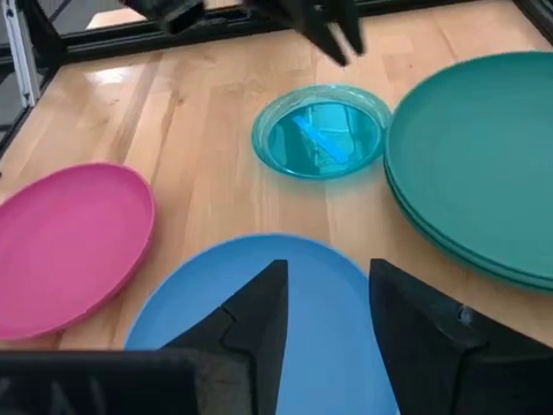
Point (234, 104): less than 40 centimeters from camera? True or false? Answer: False.
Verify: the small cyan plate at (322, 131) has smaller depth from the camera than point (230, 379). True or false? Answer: False.
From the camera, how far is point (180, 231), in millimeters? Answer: 372 millimeters.
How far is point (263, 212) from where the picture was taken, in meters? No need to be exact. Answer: 0.37 meters.
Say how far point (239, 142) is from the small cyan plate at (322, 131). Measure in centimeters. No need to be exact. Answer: 10 centimeters.
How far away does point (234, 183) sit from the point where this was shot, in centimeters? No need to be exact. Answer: 40 centimeters.
